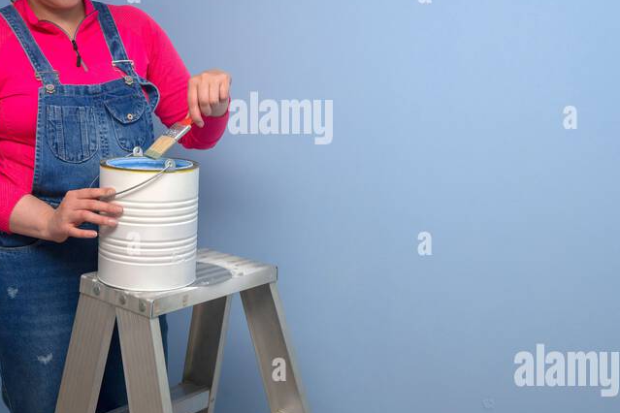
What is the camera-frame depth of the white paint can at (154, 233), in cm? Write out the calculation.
Edges: (148, 158), (148, 293)
Actual span parallel to the image plane ≈ 20.9 cm
Span in the image = 293 - 158 = 135 px
Focal length ≈ 760 px
Distance from the camera = focal length × actual span / span in the image = 760 × 20.9 / 135 = 117.7 cm
